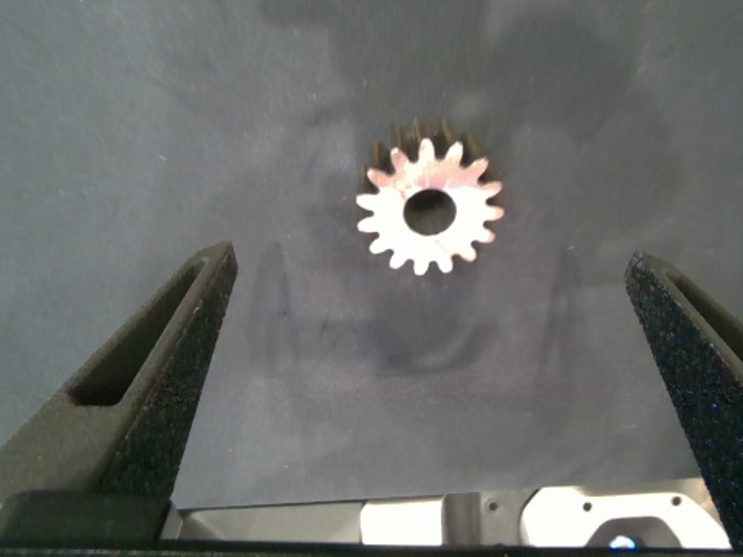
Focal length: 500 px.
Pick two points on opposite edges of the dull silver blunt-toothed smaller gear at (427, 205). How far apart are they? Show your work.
Physical size ≈ 3.9 cm
Edges: (383, 164), (472, 246)
Apparent size = √((472 - 383)² + (246 - 164)²) = 121 px
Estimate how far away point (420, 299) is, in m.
0.188
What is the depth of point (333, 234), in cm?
17.2
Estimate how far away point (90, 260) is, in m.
0.175
